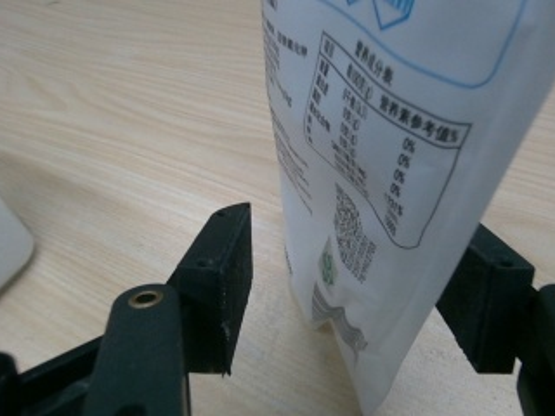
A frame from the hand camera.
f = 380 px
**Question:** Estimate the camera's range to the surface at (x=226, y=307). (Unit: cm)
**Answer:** 7.4 centimeters

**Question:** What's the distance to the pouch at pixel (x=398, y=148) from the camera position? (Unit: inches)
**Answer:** 1.9 inches

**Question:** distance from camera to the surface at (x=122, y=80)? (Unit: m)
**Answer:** 0.299 meters

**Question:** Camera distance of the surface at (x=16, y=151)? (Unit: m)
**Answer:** 0.243 meters

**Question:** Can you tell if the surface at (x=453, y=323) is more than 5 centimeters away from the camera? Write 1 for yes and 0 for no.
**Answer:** 1

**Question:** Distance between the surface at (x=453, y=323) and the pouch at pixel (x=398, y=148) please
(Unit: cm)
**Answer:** 5.5 centimeters

